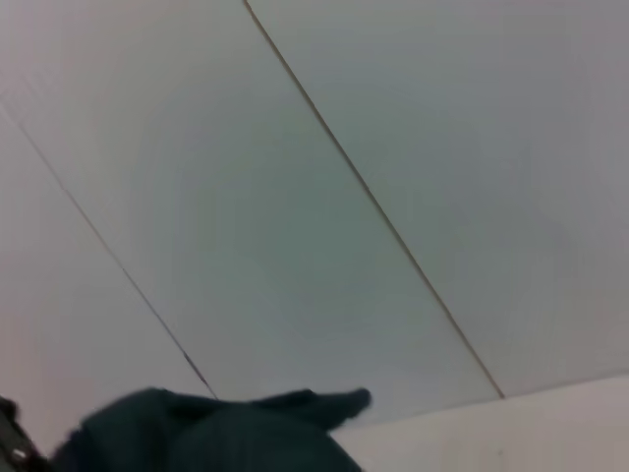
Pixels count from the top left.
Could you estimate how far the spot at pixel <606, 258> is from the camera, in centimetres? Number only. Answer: 40.6
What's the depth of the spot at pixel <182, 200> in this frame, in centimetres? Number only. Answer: 60.2
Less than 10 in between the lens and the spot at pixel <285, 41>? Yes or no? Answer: No
